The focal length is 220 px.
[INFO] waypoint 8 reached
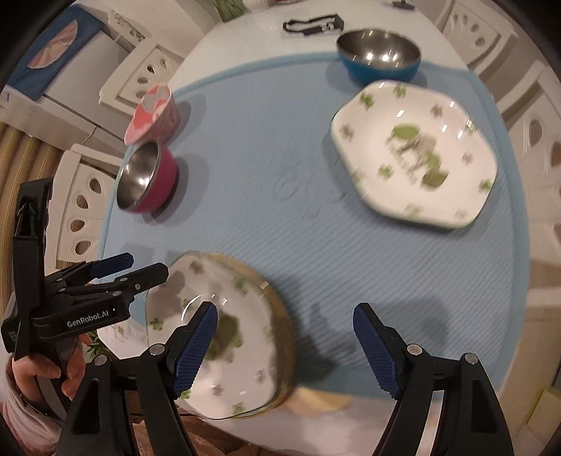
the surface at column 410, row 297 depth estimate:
18.1 cm
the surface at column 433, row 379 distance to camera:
5.1 cm
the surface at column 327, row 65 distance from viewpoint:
25.7 cm
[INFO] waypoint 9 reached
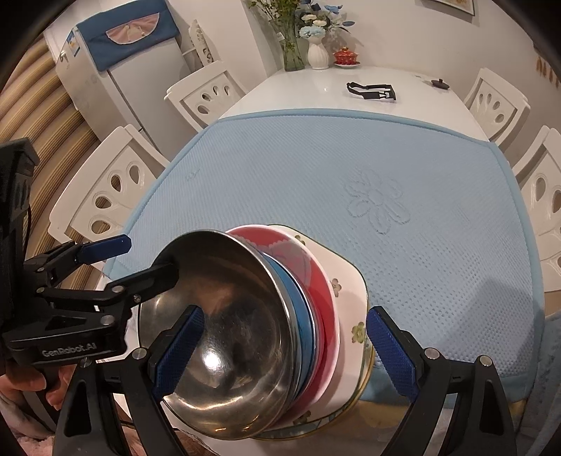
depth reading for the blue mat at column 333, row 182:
29.8 cm
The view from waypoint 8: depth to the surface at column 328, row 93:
24.7 cm
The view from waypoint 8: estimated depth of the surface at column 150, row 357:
6.5 cm
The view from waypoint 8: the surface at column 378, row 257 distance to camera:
19.8 cm
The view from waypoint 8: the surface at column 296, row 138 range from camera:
24.9 cm
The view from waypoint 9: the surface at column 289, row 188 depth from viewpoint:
31.1 cm
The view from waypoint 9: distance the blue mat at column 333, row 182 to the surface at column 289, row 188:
6.5 cm
